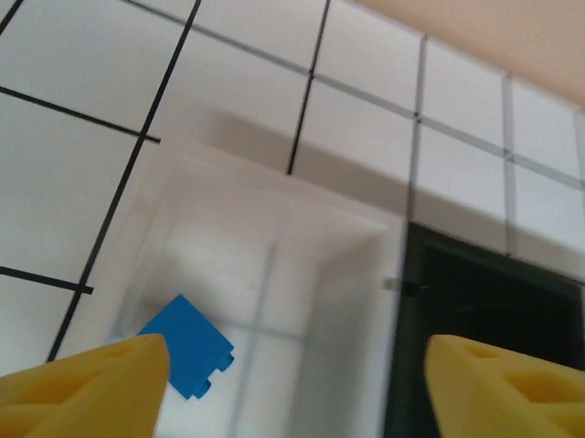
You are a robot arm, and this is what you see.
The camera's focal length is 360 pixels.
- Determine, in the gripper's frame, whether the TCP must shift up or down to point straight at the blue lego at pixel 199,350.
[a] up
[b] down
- b
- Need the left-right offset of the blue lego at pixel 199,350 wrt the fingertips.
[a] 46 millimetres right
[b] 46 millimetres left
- b
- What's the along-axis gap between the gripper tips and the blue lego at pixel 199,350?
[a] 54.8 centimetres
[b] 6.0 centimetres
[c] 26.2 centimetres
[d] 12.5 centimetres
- b
